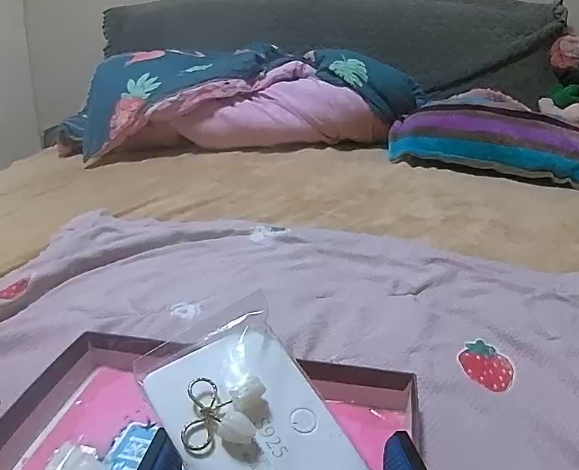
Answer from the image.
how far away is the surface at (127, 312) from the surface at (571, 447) 45.1 cm
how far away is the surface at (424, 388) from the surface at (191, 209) 57.8 cm
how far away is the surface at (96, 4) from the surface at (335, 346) 257.9 cm
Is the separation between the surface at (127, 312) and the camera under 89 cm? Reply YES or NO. YES
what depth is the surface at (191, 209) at 82.8 cm
